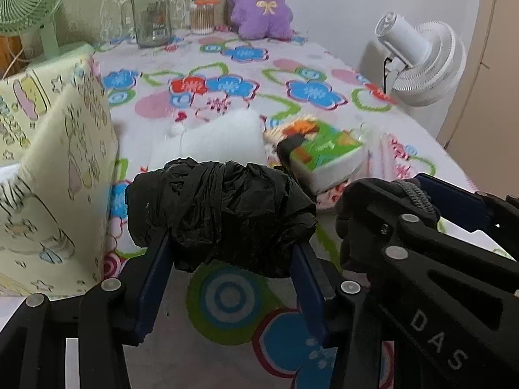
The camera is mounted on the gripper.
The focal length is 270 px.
**Question:** Could you tell me whether the crumpled black plastic bag seen at [222, 209] would fit into a gap 2 centimeters wide?
A) Yes
B) No
**Answer:** B

**Question:** How far from the yellow cartoon-print fabric bin seen at [8, 179] is the crumpled black plastic bag seen at [222, 209]?
A) 4.1 centimeters
B) 8.9 centimeters
C) 6.0 centimeters
**Answer:** B

**Question:** Tell me the distance from the viewpoint to the yellow cartoon-print fabric bin seen at [8, 179].
A) 81.3 centimeters
B) 7.8 centimeters
C) 17.0 centimeters
D) 37.1 centimeters
**Answer:** B

